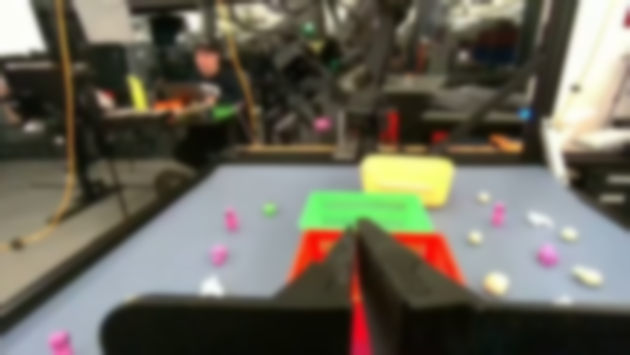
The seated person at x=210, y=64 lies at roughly 2.41 meters from the camera.
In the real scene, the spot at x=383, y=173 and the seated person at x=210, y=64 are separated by 2.21 meters, point to point.
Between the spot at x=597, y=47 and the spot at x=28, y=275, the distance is 4.66 meters.
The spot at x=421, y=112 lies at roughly 1.06 meters from the camera.
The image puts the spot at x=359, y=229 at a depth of 0.10 meters.
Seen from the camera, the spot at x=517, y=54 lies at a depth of 3.39 meters.
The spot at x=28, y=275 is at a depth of 1.82 meters.
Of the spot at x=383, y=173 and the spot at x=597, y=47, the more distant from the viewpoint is the spot at x=597, y=47.
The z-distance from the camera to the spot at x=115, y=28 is 3.08 meters.
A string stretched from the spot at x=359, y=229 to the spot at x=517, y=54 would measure 4.16 meters.
